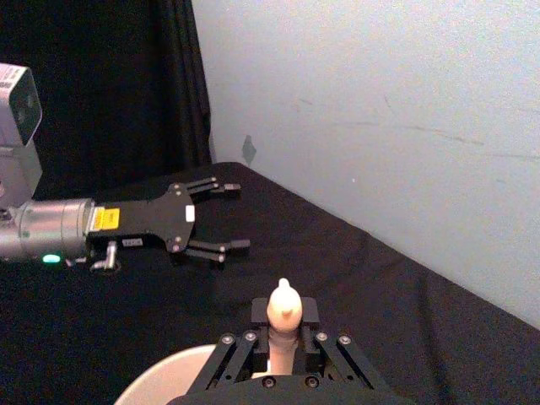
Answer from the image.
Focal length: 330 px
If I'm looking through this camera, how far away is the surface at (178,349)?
340 millimetres

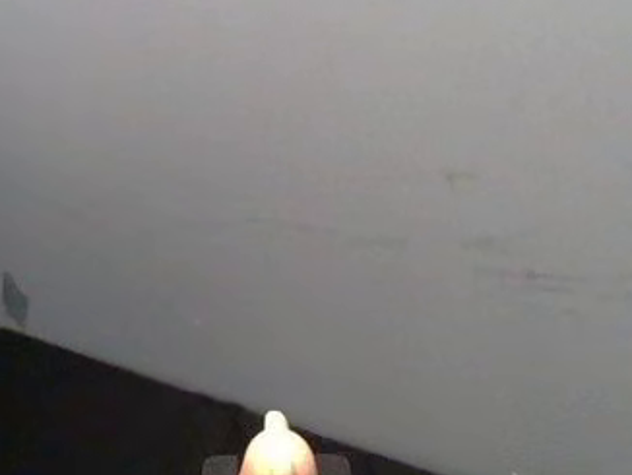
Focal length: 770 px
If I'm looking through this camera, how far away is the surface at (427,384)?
524 millimetres

